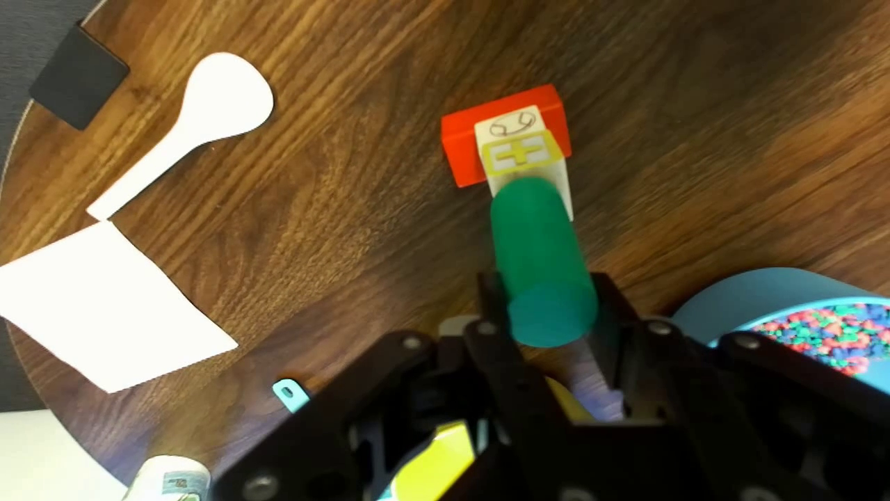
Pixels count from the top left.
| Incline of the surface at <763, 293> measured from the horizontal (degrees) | 65 |
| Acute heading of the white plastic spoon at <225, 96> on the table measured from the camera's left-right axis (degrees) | 38 |
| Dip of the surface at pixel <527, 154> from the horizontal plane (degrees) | 87 |
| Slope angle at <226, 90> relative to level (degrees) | 3 |
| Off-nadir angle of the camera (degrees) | 38 |
